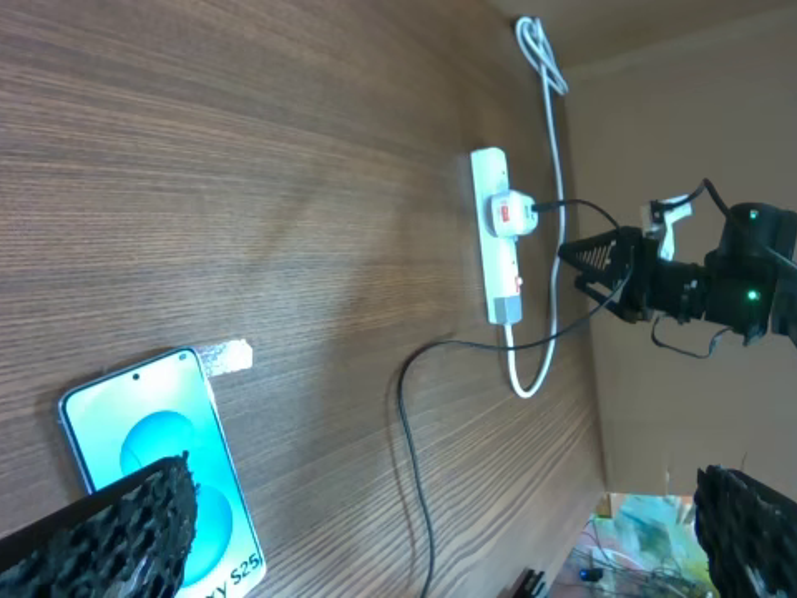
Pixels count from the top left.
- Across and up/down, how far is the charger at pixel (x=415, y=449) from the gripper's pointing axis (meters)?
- Left 0.037 meters / down 0.256 meters
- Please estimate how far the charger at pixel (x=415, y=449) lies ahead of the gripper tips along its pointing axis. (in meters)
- About 0.299 meters
